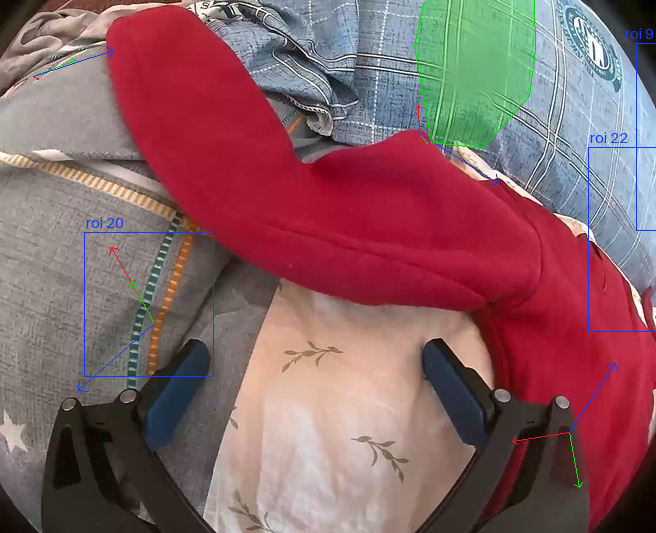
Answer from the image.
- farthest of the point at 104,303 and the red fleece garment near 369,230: The red fleece garment near 369,230.
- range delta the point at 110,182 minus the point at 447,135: -14 cm.
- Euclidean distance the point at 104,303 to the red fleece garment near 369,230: 12 cm.
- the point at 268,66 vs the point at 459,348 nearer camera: The point at 459,348.
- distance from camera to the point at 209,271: 12 cm.
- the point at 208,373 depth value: 10 cm.
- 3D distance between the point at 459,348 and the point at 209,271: 13 cm.
